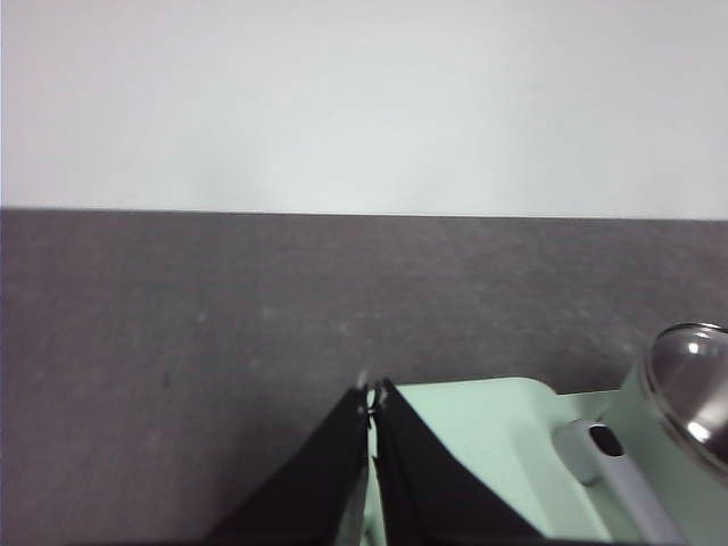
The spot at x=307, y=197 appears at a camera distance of 27.5in.
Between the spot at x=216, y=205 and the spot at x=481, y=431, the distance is 18.3in.
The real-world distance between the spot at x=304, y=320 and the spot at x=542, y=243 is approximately 15.5in.
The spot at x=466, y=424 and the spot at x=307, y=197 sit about 16.7in from each other.
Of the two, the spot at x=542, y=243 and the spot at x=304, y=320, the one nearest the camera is the spot at x=304, y=320.
